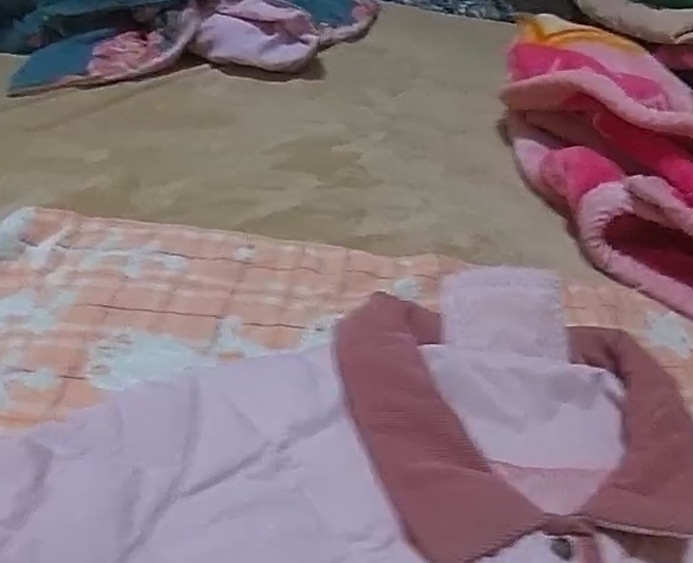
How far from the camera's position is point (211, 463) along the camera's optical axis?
0.290 metres

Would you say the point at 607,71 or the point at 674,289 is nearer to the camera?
the point at 674,289

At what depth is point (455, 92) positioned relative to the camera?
3.125 ft

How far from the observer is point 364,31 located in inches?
46.28

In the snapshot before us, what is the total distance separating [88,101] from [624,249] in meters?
0.646

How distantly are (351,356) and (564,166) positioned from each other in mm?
398

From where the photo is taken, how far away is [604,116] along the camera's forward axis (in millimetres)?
662

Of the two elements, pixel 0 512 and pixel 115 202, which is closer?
pixel 0 512

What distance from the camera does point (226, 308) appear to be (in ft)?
1.461

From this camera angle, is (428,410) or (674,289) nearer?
(428,410)

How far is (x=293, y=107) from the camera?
0.802 m

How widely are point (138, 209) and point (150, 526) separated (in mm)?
359

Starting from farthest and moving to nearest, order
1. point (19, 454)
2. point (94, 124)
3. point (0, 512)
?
point (94, 124)
point (19, 454)
point (0, 512)

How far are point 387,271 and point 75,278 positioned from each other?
0.238 m

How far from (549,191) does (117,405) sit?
0.528 m

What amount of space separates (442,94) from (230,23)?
12.36 inches

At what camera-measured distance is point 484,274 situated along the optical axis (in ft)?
1.472

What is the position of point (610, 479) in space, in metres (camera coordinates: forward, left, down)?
(0.340, -0.155, 0.104)

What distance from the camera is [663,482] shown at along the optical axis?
12.92 inches

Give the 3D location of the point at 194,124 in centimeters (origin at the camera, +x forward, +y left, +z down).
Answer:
(72.8, 16.8, -18.7)

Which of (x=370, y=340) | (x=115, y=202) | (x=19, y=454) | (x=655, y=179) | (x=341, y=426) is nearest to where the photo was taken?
(x=19, y=454)

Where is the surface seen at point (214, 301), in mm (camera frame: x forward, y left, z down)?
(451, 92, 13)

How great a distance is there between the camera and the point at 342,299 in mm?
475
